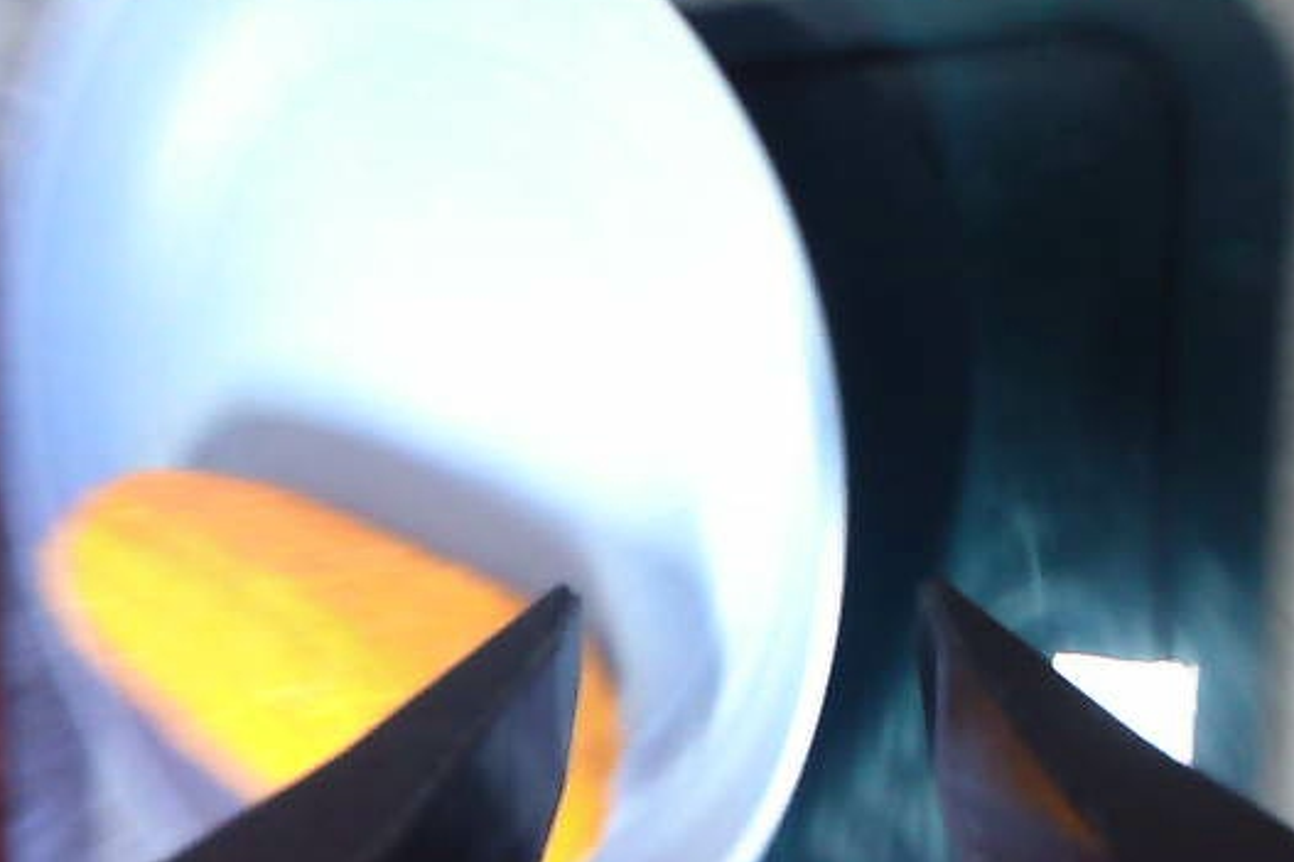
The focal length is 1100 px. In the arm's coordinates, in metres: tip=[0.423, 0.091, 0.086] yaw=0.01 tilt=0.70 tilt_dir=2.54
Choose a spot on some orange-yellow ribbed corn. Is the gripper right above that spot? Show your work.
Orange-yellow ribbed corn: at (254, 615)
Spot straight below the gripper: (939, 557)
Offset right in the picture: about -0.112 m
Offset up in the picture: about -0.017 m
Picture right, in the arm's axes = (cos(yaw), sin(yaw)) = (cos(0.01), sin(0.01)) = (1.000, 0.010)
Picture up, in the arm's axes = (-sin(yaw), cos(yaw)) = (-0.010, 1.000)
Move = offset right * picture right + offset up * picture up = -0.112 * (1.000, 0.010) + (-0.017) * (-0.010, 1.000) = (-0.112, -0.018) m
Goal = tip + move = (0.423, 0.091) + (-0.112, -0.018) = (0.311, 0.073) m
Length of the move = sqrt((-0.112)^2 + (-0.018)^2) = 0.113 m
Lined up (within 0.02 m)? 0.113 >= 0.02, so no
